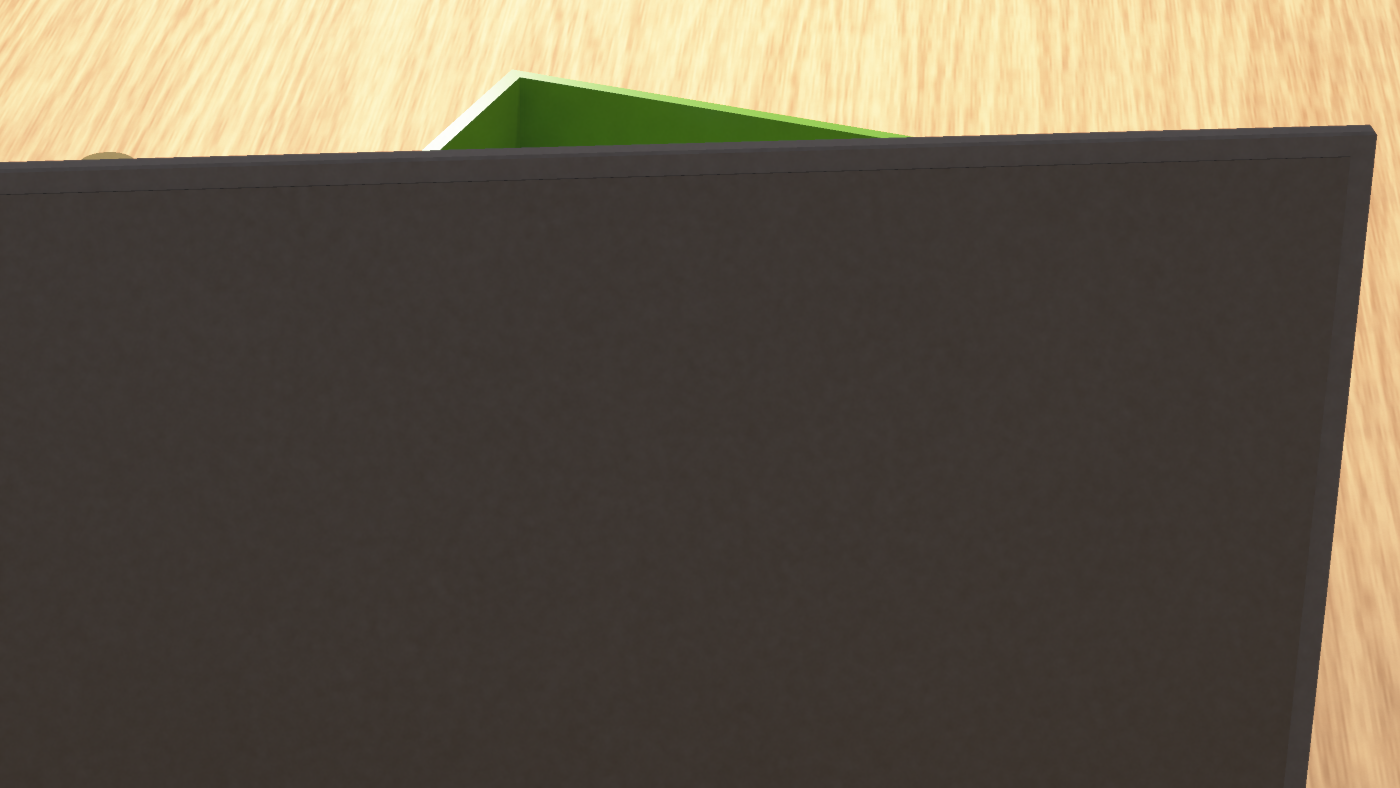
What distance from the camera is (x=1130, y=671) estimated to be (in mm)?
1454

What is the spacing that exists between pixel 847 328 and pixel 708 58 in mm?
1310

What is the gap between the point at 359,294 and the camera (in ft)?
4.414

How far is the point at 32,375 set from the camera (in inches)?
52.99

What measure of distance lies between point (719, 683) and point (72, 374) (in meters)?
0.270

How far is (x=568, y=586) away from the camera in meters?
1.409

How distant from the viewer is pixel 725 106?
7.880ft

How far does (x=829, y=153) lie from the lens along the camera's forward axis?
1.341 metres

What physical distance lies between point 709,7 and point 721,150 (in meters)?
1.426

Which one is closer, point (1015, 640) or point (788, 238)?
point (788, 238)

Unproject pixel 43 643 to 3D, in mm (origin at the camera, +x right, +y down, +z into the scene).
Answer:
(-239, 91, 1396)

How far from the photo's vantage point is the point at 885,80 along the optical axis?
2636mm

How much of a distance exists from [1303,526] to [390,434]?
1.124 ft

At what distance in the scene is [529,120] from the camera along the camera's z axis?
8.033 ft

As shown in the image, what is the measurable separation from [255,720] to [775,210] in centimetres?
27.6

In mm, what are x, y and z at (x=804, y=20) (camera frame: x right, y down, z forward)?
(74, -265, 2731)

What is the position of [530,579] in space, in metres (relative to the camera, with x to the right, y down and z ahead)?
(-0.062, 0.068, 1.406)

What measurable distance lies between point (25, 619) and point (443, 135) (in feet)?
3.268

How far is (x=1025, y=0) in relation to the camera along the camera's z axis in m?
2.773
